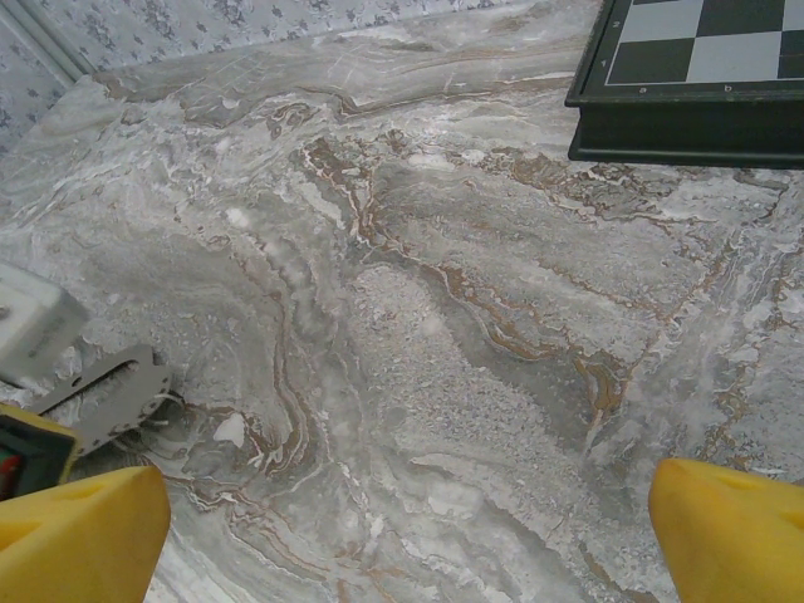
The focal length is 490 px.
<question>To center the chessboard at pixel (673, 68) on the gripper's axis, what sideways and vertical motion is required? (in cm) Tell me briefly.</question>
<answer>Go 14.9 centimetres right and 7.4 centimetres up.</answer>
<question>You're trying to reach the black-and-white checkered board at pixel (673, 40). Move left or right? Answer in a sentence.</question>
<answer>The side of the gripper that the black-and-white checkered board at pixel (673, 40) is on is the right.</answer>
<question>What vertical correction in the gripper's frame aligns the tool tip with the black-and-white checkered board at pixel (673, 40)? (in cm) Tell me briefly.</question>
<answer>It's 8.9 centimetres up.</answer>
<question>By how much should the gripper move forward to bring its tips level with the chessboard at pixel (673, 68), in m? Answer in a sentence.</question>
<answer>The axial distance from the jaws to the chessboard at pixel (673, 68) is 0.227 metres.</answer>
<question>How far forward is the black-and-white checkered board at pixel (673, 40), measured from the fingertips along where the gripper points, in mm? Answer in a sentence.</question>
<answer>Counting only the direction the gripper points, the black-and-white checkered board at pixel (673, 40) is ahead of the jaw tips by 247 millimetres.</answer>
